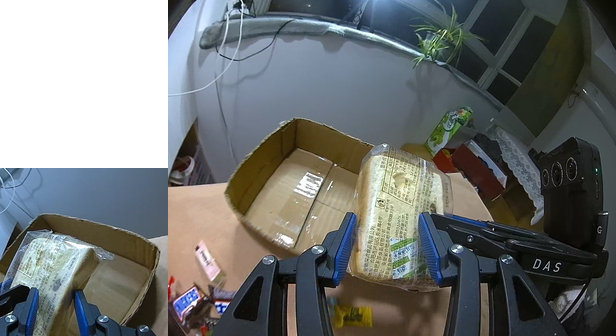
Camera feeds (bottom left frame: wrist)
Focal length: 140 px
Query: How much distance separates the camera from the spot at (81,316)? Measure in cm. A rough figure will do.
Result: 9 cm.
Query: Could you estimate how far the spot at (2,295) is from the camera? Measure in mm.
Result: 99 mm.
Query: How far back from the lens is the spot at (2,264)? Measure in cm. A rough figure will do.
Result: 26 cm.
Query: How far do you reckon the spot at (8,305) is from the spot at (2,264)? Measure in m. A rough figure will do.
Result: 0.20 m.
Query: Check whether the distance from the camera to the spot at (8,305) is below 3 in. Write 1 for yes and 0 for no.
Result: 0
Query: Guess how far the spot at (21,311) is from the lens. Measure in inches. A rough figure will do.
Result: 3 in.
